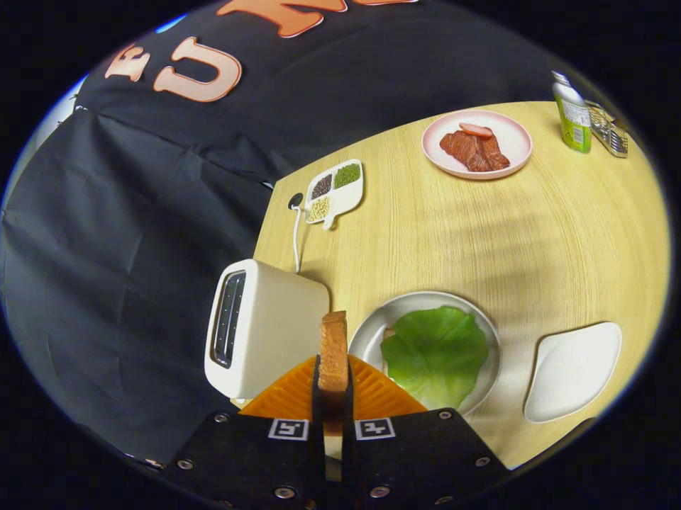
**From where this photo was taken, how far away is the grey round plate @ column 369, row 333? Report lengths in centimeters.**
approximately 29.9 cm

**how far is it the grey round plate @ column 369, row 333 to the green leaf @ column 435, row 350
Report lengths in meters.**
approximately 0.097 m

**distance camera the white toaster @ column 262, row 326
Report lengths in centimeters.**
approximately 25.9 cm

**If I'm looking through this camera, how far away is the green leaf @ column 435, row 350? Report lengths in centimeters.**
approximately 23.3 cm

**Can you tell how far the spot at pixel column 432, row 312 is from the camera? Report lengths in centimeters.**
approximately 26.3 cm

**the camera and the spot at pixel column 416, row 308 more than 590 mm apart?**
no

